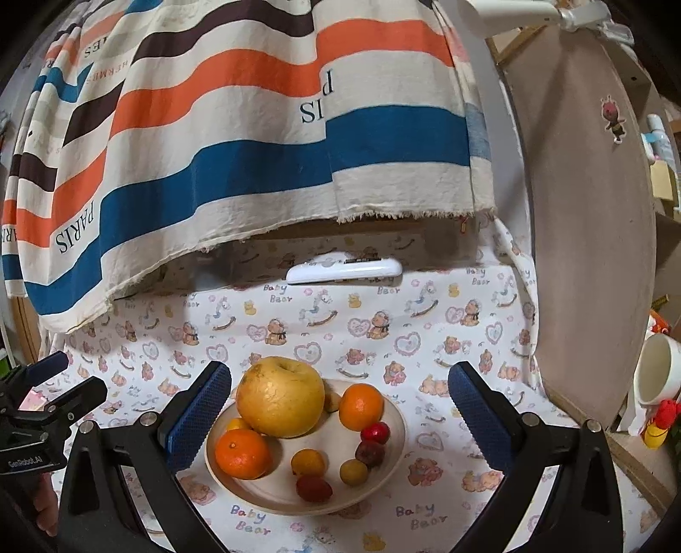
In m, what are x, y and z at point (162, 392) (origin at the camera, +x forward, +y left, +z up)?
(0.312, 0.276, -0.164)

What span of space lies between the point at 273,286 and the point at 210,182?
0.491 feet

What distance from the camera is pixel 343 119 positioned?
23.4cm

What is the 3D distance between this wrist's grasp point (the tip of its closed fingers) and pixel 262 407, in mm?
128

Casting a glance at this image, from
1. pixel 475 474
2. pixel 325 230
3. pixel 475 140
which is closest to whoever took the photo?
pixel 475 474

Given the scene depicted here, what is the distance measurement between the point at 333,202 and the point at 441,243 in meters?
0.159

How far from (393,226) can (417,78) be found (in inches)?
10.55

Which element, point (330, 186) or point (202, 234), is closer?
point (202, 234)

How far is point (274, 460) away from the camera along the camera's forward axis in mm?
202

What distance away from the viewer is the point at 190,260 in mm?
324

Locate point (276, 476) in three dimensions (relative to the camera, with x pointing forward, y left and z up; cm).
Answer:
(18.3, 5.7, -16.9)

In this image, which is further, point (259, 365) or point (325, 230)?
point (325, 230)

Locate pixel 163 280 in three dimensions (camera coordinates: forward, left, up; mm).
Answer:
(413, 335, 12)

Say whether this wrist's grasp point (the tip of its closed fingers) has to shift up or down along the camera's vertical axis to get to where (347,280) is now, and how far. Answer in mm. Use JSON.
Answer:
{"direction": "up", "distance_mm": 44}

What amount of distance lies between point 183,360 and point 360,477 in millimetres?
309

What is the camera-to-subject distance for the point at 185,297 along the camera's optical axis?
31.9 cm

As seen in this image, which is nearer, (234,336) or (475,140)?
(475,140)

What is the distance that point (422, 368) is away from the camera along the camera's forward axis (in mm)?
328

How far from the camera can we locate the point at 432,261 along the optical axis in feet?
1.168

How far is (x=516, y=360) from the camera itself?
0.320 m

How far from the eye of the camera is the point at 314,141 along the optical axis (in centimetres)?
32.1

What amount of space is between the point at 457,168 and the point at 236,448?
0.338 meters

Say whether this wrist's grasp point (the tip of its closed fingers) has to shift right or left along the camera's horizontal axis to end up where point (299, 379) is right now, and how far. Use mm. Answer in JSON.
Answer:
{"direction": "left", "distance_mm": 39}

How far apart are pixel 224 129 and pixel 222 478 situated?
340mm

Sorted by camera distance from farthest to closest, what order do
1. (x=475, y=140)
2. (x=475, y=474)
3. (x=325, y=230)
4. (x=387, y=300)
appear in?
(x=325, y=230) → (x=387, y=300) → (x=475, y=140) → (x=475, y=474)

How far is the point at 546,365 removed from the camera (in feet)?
0.882

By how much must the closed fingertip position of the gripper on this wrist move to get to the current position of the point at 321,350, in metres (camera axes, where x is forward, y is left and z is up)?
(0.202, 0.026, -0.046)
